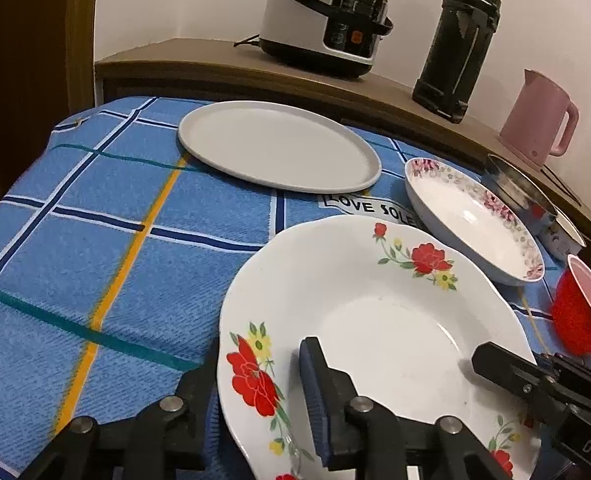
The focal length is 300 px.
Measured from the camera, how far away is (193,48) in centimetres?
46.7

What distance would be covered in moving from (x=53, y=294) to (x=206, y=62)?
372mm

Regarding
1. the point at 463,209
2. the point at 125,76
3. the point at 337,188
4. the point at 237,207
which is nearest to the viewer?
the point at 237,207

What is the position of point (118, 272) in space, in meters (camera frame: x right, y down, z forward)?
(-0.090, 0.015, 0.134)

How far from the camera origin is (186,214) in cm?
18.3

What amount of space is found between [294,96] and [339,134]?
10.4cm

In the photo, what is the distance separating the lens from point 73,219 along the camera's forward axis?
153 millimetres

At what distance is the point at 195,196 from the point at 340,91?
29.6 cm

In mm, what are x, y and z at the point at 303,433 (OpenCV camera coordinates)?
(4, 69, 94)

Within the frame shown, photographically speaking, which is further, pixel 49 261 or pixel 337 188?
pixel 337 188

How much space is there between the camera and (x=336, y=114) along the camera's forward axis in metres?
0.420

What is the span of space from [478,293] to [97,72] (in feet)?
1.732

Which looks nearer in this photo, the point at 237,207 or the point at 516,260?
the point at 237,207

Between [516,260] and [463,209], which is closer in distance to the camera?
[516,260]

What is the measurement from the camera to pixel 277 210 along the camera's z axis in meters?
0.209

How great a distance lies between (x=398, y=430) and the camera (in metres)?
0.064

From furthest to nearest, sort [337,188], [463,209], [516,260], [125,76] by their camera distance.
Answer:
[125,76] > [463,209] > [516,260] > [337,188]

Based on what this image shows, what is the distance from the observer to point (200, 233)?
17.2 cm

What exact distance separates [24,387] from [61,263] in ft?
0.237

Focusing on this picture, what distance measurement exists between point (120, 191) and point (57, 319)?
10.9cm

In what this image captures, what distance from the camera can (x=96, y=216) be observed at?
0.524ft

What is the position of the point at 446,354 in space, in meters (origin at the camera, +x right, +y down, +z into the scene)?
(0.086, 0.061, 0.146)

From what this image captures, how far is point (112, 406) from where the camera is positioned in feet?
0.284
